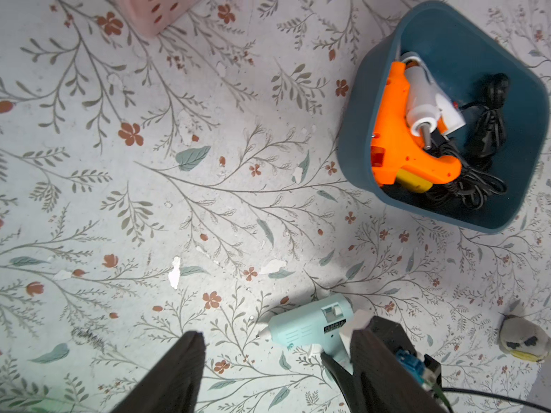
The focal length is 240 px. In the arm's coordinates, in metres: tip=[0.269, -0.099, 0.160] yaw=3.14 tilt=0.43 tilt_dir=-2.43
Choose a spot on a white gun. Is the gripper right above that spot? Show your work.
White gun: pixel (422, 99)
Going straight down, the gripper lands at: (233, 233)
Offset right in the picture ≈ 0.169 m
Offset up in the picture ≈ 0.118 m
Picture right, in the arm's axes = (cos(yaw), sin(yaw)) = (cos(3.14), sin(3.14)) = (-1.000, 0.002)
Picture up, in the arm's axes = (-sin(yaw), cos(yaw)) = (-0.002, -1.000)
Move = offset right × picture right + offset up × picture up = 0.169 × (-1.000, 0.002) + 0.118 × (-0.002, -1.000) = (-0.169, -0.118) m
New position = tip + move = (0.269, -0.099) + (-0.169, -0.118) = (0.100, -0.217) m
Length of the move = √((-0.169)² + (-0.118)²) = 0.206 m
Lined up (within 0.02 m)? 0.206 ≥ 0.02, so no
